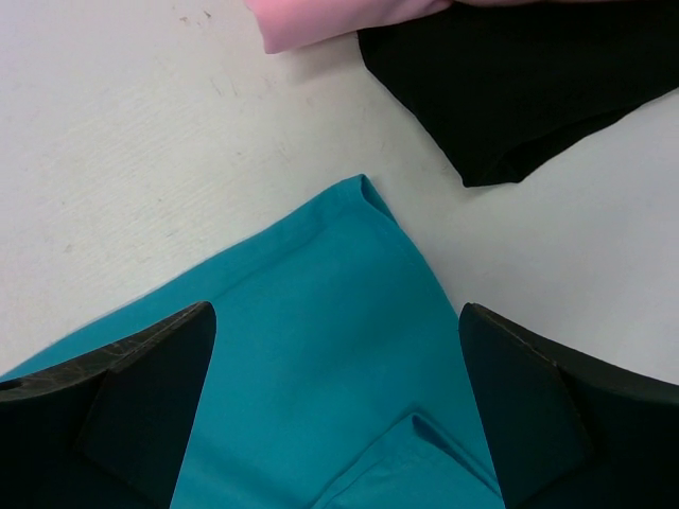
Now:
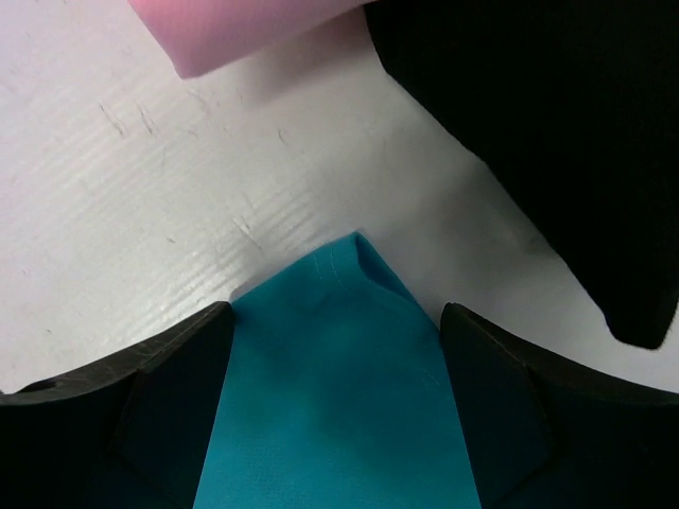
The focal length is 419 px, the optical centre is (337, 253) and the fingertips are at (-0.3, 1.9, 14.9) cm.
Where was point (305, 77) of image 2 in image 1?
[324, 72]
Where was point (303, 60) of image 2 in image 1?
[325, 63]
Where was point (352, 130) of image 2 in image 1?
[348, 101]
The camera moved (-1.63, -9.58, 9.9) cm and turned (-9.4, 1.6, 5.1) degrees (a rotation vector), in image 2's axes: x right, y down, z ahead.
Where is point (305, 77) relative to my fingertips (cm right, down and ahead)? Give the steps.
Same point in image 1: (324, 72)
Lens distortion: small
Without the rotation = (324, 72) rotated by (9.4, -1.6, -5.1) degrees = (290, -14)
Shift in y = -14 - 77 = -91 px
Pixels from centre = -14 - 253 = -267 px
Depth = (focal length × move down - pixels from centre × move ahead) / shift = (419 × (-9.58) - (-267) × 9.9) / (-91) = (-4014.02 - (-2643.3)) / (-91) = -1370.72 / (-91) = 15.1 cm
Right of the camera = (x - centre x) × depth / focal length = (305 - 337) × 15.1 / 419 = -1.2 cm
Down from the camera = (y - centre y) × depth / focal length = (77 - 253) × 15.1 / 419 = -6.3 cm
From the fingertips = (right, down, depth) - fingertips = (-1.2, -6.3, 15.1) - (-0.3, 1.9, 14.9) = (-0.9, -8.2, 0.2) cm
Is that point where the fingertips would close? no
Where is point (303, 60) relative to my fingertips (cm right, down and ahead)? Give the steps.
Same point in image 1: (325, 63)
Lens distortion: small
Without the rotation = (325, 63) rotated by (9.4, -1.6, -5.1) degrees = (290, -25)
Shift in y = -25 - 60 = -85 px
Pixels from centre = -25 - 253 = -278 px
Depth = (focal length × move down - pixels from centre × move ahead) / shift = (419 × (-9.58) - (-278) × 9.9) / (-85) = (-4014.02 - (-2752.2)) / (-85) = -1261.82 / (-85) = 14.8 cm
Right of the camera = (x - centre x) × depth / focal length = (303 - 337) × 14.8 / 419 = -1.2 cm
Down from the camera = (y - centre y) × depth / focal length = (60 - 253) × 14.8 / 419 = -6.8 cm
From the fingertips = (right, down, depth) - fingertips = (-1.2, -6.8, 14.8) - (-0.3, 1.9, 14.9) = (-0.9, -8.7, -0.1) cm
Is that point where the fingertips would close? no
